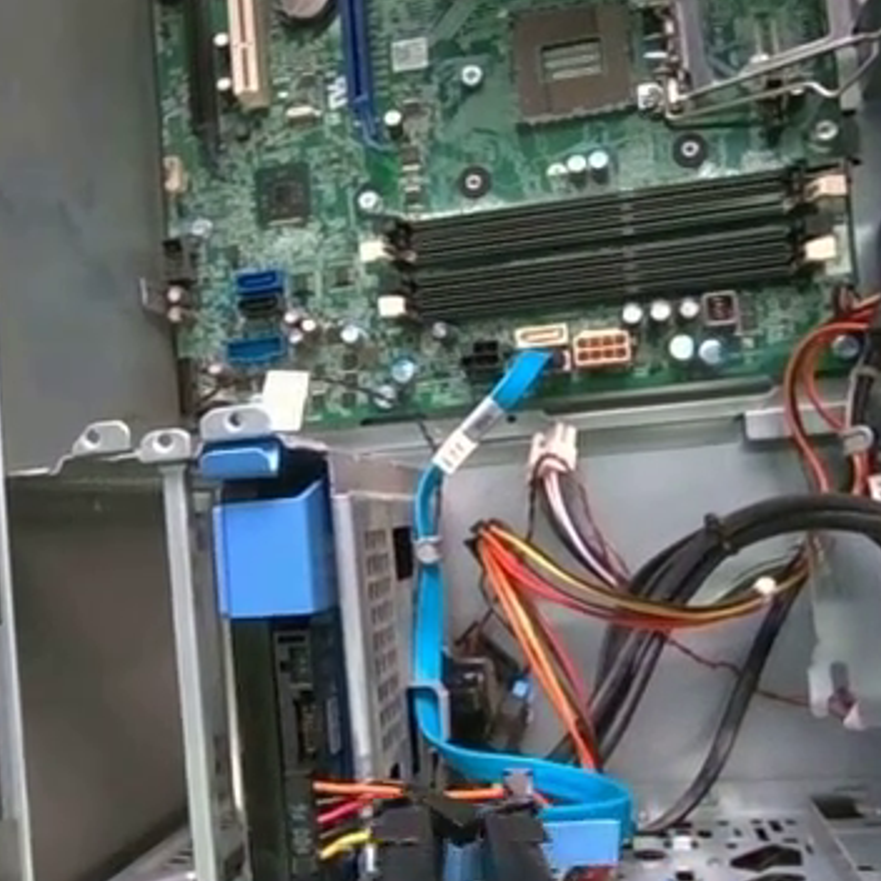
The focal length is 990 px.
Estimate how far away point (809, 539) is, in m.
0.288
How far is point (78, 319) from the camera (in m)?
0.321
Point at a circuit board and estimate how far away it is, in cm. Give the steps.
Location: (441, 88)
Edge pixels: (167, 153), (845, 142)
Apparent size = sqrt((845 - 167)**2 + (153 - 142)**2) = 678 px
Physical size ~ 24.4 cm
Distance = focal length * physical size / apparent size = 990 * 24.4 / 678 = 35.6 cm
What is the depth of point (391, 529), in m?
0.280
